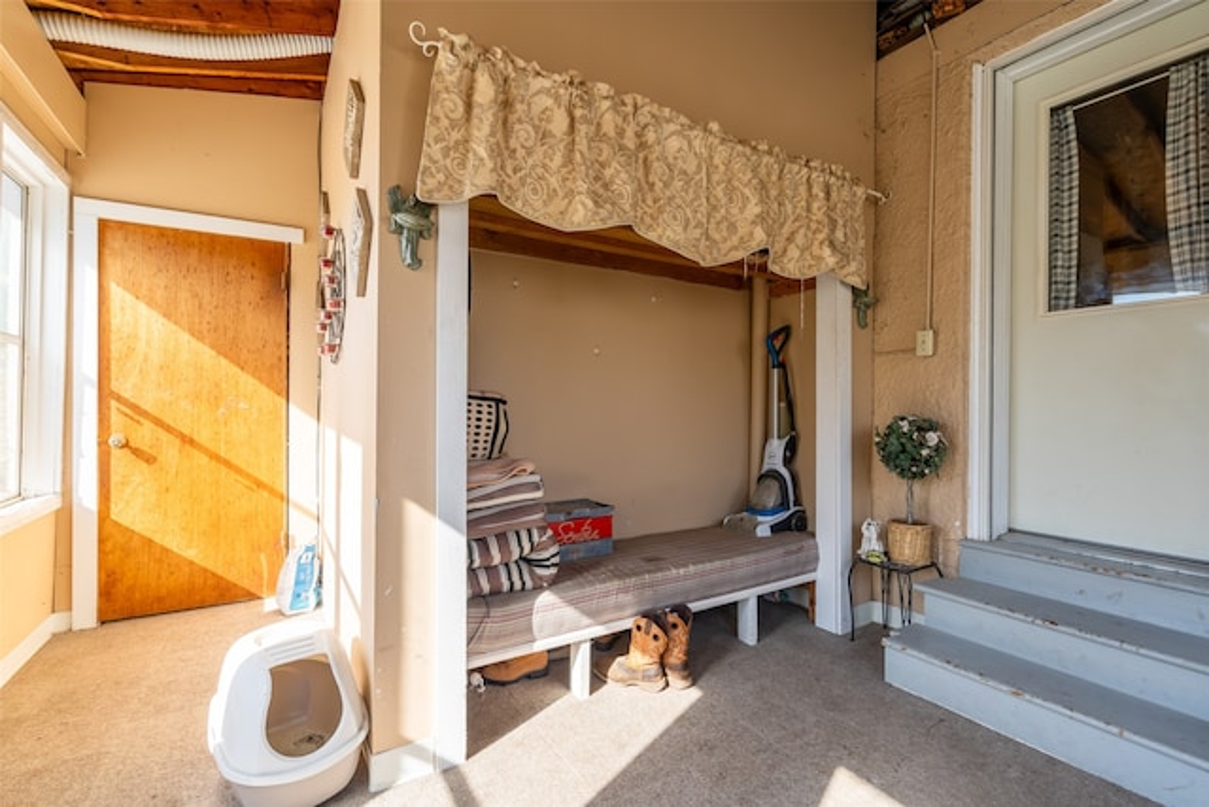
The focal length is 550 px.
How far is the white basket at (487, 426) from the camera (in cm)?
231.6
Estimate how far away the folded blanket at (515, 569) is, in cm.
207.2
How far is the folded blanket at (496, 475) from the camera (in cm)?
208.0
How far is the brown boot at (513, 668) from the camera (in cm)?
223.2
